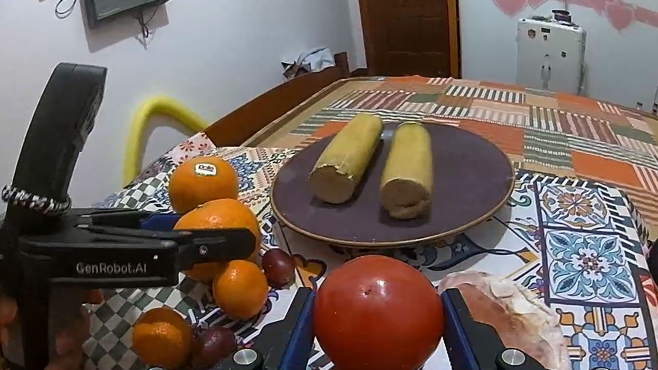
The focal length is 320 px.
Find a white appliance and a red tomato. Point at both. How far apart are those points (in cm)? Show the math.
White appliance: at (551, 45), depth ~ 125.9 cm
Red tomato: at (378, 313), depth ~ 9.6 cm
Difference across the image ~ 129.0 cm
Depth difference = 125.9 - 9.6 = 116.3 cm
Total distance = sqrt(difference across the image**2 + depth difference**2) = sqrt(129.0**2 + 116.3**2) = 173.7 cm
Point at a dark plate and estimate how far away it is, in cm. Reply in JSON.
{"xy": [474, 179], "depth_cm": 24.2}
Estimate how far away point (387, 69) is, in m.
2.702
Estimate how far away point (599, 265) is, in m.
0.174
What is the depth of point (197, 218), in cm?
17.7
